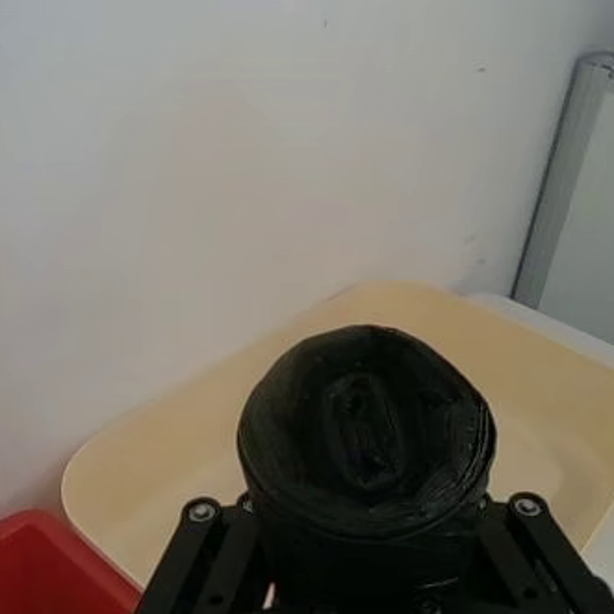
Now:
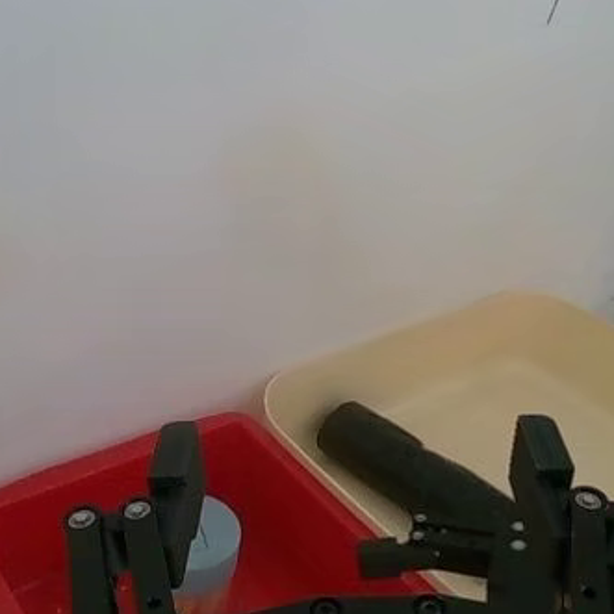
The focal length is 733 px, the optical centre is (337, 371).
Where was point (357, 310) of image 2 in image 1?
[170, 349]
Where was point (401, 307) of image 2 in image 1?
[228, 331]
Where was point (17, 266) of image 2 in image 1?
out of view
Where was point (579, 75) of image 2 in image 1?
[391, 30]
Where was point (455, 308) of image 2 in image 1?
[298, 316]
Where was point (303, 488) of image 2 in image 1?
[112, 604]
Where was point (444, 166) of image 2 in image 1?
[241, 164]
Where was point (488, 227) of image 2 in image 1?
[317, 220]
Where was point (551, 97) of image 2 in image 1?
[362, 61]
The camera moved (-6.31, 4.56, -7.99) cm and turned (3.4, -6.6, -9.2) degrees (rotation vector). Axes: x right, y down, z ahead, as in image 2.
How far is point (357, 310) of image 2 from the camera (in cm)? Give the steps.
Match in image 1: (170, 349)
Lens distortion: small
Corrected for the turn = (170, 349) rotated by (-3.4, 6.6, 9.2) degrees = (259, 373)
Shift in x = 259 − 357 = -98 px
Pixels from centre = 259 − 337 = -78 px
Depth = (focal length × move right − pixels from centre × move ahead) / shift = (733 × (-6.31) − (-78) × (-7.99)) / (-98) = (-4625.23 − 623.22) / (-98) = -5248.45 / (-98) = 53.6 cm
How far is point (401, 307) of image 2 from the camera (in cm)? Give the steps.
Match in image 1: (228, 331)
Lens distortion: small
Corrected for the turn = (228, 331) rotated by (-3.4, 6.6, 9.2) degrees = (317, 365)
Shift in x = 317 − 401 = -84 px
Pixels from centre = 317 − 337 = -20 px
Depth = (focal length × move right − pixels from centre × move ahead) / shift = (733 × (-6.31) − (-20) × (-7.99)) / (-84) = (-4625.23 − 159.8) / (-84) = -4785.03 / (-84) = 57.0 cm
